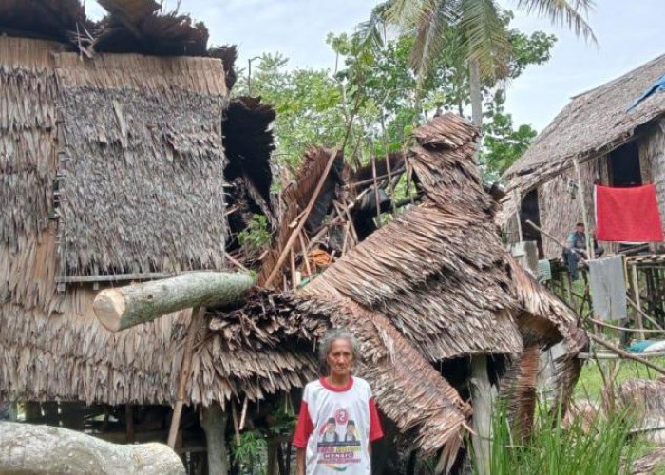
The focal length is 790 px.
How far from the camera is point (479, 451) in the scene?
19.7 feet

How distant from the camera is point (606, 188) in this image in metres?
12.2

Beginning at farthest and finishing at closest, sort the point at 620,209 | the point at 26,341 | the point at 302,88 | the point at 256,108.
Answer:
the point at 302,88 > the point at 620,209 > the point at 256,108 > the point at 26,341

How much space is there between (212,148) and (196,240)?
73 centimetres

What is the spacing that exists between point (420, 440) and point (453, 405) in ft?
1.13

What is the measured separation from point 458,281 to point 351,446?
246 centimetres

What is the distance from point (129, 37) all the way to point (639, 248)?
10.5 metres

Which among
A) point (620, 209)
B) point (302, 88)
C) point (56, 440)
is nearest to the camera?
point (56, 440)

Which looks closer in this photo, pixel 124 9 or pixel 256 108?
pixel 124 9

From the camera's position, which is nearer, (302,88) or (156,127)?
(156,127)

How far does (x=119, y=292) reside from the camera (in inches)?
166

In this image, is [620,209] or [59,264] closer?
[59,264]

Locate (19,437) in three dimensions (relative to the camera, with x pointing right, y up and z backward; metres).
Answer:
(-1.13, -0.72, -2.85)

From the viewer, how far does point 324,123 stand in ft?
41.3

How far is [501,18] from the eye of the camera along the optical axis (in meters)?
16.1

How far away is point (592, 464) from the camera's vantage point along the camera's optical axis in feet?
11.6

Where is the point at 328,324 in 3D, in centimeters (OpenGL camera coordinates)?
(-3, -60, -546)

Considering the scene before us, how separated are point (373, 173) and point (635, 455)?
3.51 metres

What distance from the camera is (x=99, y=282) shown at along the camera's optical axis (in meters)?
5.61

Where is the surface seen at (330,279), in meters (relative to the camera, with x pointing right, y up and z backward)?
(-0.02, -0.32, -5.89)

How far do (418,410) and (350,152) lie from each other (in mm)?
5236

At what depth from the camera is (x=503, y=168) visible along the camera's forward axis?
2008 centimetres

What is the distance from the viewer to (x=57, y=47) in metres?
5.89
